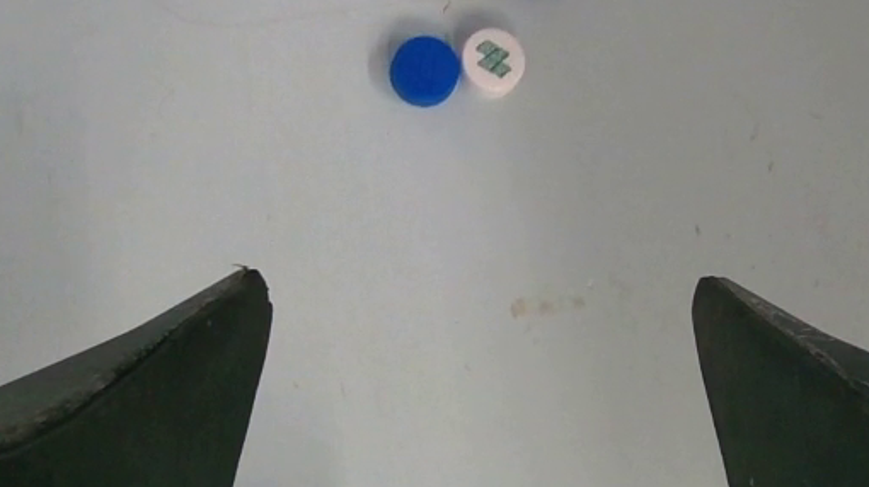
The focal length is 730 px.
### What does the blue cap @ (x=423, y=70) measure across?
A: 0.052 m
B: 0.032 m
B

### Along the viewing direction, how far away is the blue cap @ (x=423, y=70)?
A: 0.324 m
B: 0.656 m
A

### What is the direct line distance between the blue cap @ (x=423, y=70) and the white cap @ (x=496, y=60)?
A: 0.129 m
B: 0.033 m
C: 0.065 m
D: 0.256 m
B

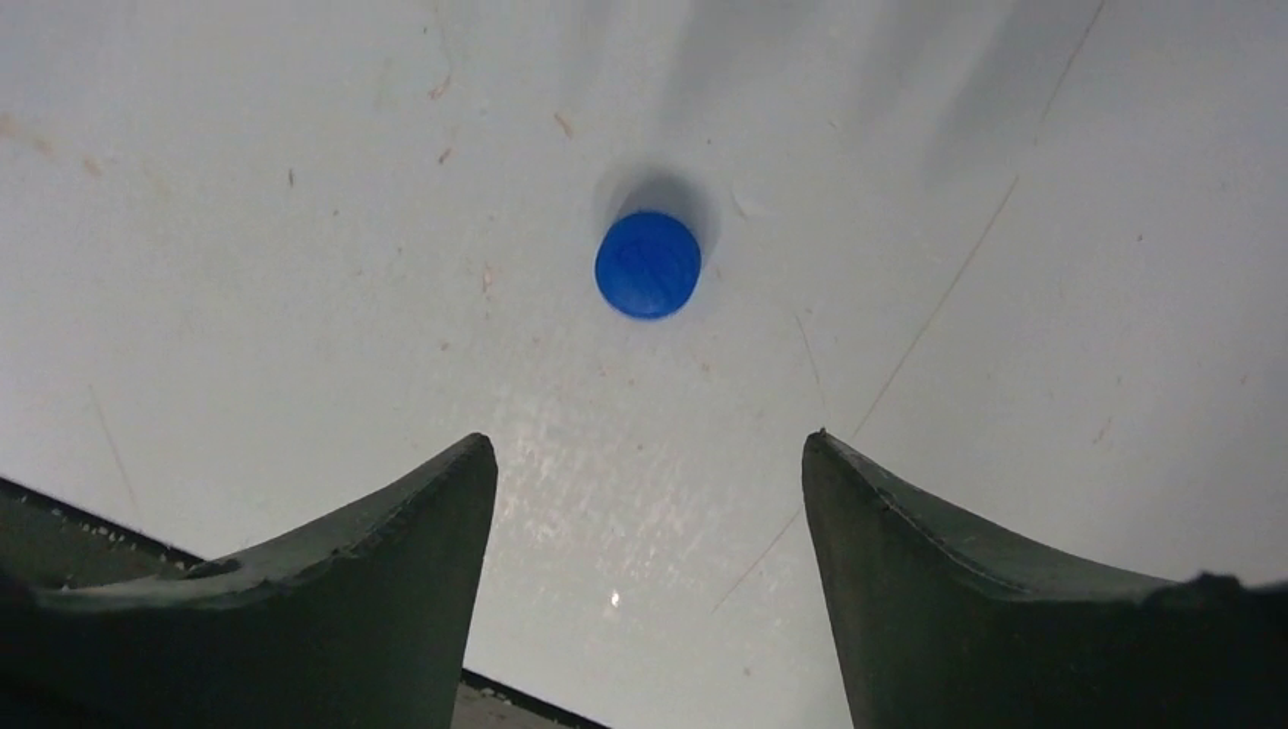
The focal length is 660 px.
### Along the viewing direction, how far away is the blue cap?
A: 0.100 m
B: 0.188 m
B

